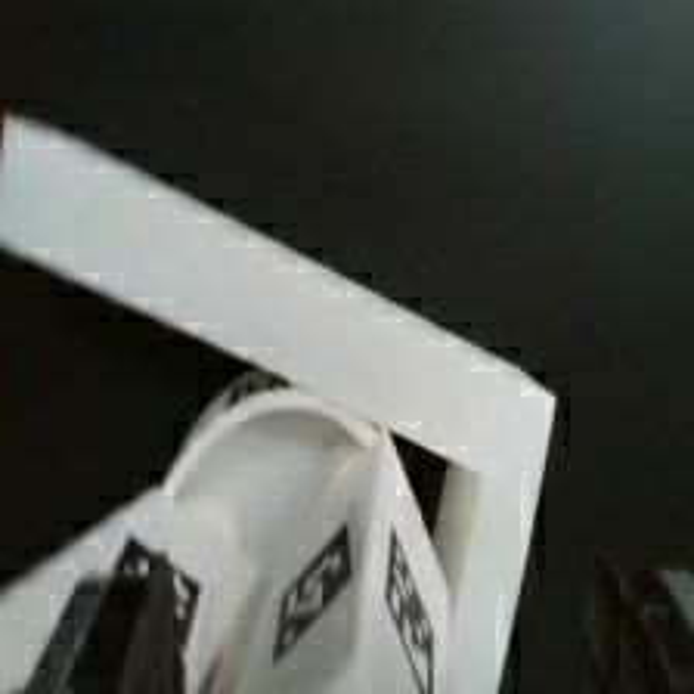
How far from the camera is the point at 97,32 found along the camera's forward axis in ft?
0.530

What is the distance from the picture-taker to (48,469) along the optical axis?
0.174 meters

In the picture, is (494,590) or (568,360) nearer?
(494,590)

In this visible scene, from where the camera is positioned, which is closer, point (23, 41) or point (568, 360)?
point (23, 41)

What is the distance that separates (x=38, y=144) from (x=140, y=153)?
3.3cm

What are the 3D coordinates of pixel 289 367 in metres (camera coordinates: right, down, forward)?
(-0.019, 0.004, 0.149)

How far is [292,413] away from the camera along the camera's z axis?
168 mm

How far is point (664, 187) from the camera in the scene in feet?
0.614

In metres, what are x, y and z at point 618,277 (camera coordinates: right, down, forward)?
(0.102, -0.014, 0.188)

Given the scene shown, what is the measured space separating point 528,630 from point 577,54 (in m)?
0.127

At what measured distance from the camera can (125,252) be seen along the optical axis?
142mm

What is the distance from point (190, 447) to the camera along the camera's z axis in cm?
15.4

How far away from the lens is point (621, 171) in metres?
0.185

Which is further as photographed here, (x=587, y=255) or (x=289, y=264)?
(x=587, y=255)

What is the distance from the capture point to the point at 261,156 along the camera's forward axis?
17.0cm

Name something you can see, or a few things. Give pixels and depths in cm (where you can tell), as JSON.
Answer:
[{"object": "tagged stool", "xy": [295, 528]}, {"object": "dark bench", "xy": [466, 125], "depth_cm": 17.7}, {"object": "white corner rail", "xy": [311, 295], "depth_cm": 14.7}]

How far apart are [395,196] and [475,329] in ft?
0.137

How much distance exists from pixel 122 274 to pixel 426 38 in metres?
0.109
